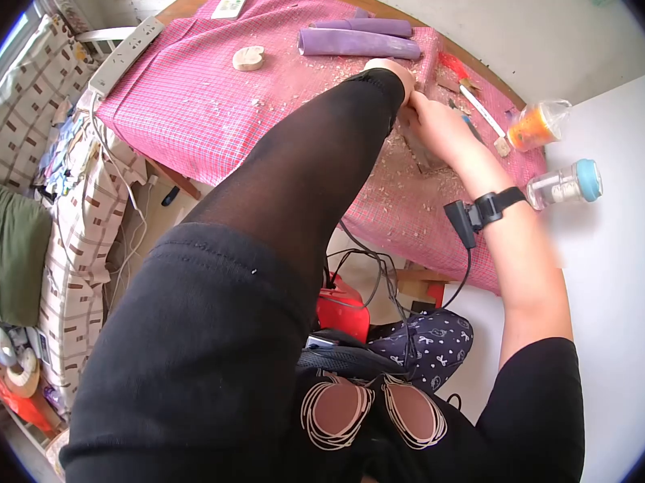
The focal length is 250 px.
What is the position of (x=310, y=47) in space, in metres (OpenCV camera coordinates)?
(-0.022, -0.318, 0.315)

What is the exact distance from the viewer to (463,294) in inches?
32.01

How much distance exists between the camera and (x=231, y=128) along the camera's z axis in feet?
0.993

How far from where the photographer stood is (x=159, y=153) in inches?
12.83

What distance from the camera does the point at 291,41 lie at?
340mm

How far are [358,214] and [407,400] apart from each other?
0.244 meters

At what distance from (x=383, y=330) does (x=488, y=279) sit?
1.445ft

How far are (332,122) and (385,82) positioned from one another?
0.128 metres

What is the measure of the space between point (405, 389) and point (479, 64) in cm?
78.2

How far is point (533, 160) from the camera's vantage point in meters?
0.439

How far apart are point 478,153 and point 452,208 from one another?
88 millimetres

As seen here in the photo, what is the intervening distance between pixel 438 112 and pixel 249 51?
0.309 m

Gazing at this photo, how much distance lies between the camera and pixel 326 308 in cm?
60.0

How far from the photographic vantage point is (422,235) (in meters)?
0.345

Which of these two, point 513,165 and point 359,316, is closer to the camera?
point 513,165

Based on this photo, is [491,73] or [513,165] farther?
[491,73]

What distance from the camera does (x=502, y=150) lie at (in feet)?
1.323

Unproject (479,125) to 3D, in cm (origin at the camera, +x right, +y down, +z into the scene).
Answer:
(32.7, -24.3, 40.2)

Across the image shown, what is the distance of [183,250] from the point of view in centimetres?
9.5

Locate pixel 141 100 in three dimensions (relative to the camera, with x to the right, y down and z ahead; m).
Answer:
(-0.301, -0.231, 0.277)
